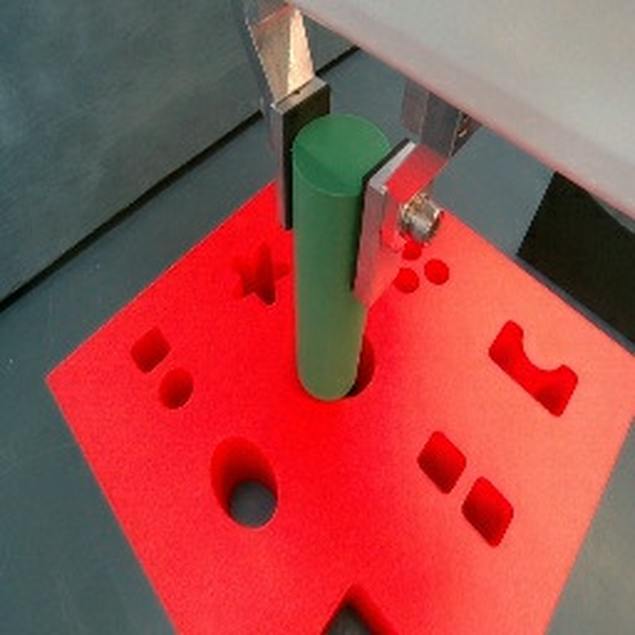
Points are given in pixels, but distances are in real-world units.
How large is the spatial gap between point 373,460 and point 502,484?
0.06 m

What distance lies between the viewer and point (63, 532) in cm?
21.7

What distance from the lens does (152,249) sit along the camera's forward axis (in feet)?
1.02

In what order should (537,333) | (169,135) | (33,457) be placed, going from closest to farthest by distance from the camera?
(537,333)
(33,457)
(169,135)

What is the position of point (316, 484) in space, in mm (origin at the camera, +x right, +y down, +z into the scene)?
(3, 57, 179)

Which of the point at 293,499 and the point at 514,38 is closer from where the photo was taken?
the point at 514,38

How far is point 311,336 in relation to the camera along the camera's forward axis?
165 millimetres

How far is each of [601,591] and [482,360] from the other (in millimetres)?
110

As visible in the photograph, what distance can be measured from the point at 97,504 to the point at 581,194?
1.092 feet

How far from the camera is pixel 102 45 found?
0.30 meters

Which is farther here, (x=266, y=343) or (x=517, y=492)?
(x=266, y=343)

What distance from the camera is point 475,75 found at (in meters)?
0.07

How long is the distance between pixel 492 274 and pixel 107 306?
26.5 cm

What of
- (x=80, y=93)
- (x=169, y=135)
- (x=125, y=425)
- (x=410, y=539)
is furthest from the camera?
(x=169, y=135)

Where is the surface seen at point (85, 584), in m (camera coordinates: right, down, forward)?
(-0.120, 0.106, 0.205)

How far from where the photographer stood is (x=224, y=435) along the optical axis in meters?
0.19

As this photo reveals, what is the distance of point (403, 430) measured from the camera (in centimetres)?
19.0

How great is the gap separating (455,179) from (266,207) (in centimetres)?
18.4

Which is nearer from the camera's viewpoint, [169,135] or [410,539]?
[410,539]

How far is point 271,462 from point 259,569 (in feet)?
0.12

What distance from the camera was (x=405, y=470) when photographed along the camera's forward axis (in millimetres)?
181

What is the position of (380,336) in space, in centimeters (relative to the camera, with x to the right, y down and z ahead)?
(3.9, 0.6, 21.3)

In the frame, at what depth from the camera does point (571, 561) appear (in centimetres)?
16.4
